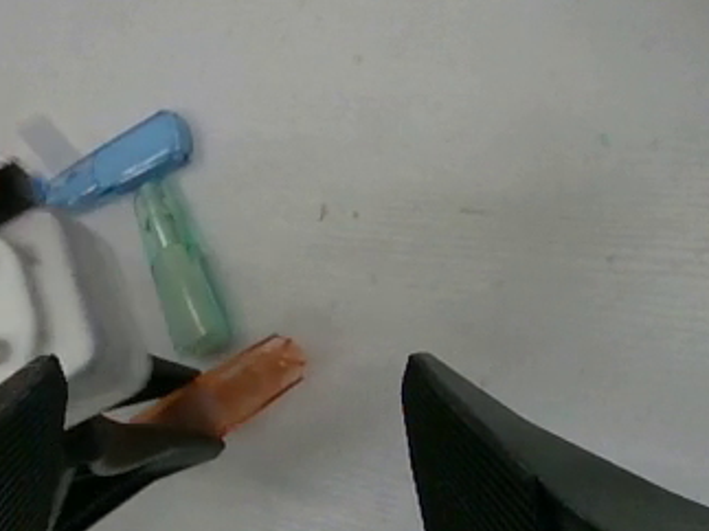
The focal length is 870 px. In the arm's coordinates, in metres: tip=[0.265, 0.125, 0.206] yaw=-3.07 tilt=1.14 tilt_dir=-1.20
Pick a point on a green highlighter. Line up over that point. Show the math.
Green highlighter: pixel (198, 328)
Spot straight below the gripper: (523, 374)
Offset right in the picture ≈ -0.133 m
Offset up in the picture ≈ 0.021 m
Picture right, in the arm's axes = (cos(yaw), sin(yaw)) = (cos(-3.07), sin(-3.07)) = (-0.997, -0.072)
Picture up, in the arm's axes = (-sin(yaw), cos(yaw)) = (0.072, -0.997)
Move = offset right × picture right + offset up × picture up = -0.133 × (-0.997, -0.072) + 0.021 × (0.072, -0.997) = (0.134, -0.011) m
Target = tip + move = (0.265, 0.125) + (0.134, -0.011) = (0.399, 0.114) m
Length of the move = √(0.134² + (-0.011)²) = 0.134 m
Lined up before moving (within 0.02 m)? 0.134 ≥ 0.02, so no
